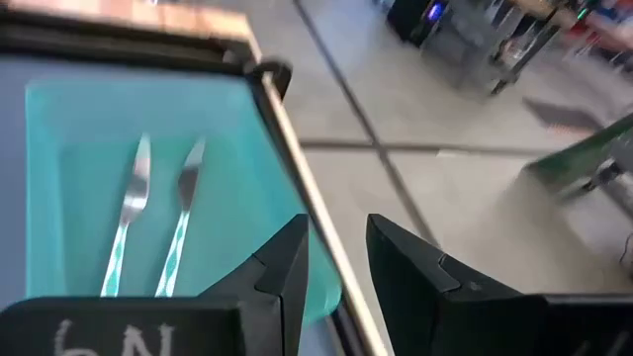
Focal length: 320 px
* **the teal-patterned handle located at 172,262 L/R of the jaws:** left
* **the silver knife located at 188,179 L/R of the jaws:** left
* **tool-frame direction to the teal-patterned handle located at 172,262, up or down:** down
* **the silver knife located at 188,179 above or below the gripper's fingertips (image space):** above
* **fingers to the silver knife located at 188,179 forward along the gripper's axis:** 0.207 meters
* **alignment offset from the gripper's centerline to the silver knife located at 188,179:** left 0.138 meters / down 0.062 meters
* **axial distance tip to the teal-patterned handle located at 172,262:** 0.126 meters
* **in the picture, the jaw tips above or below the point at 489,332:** above
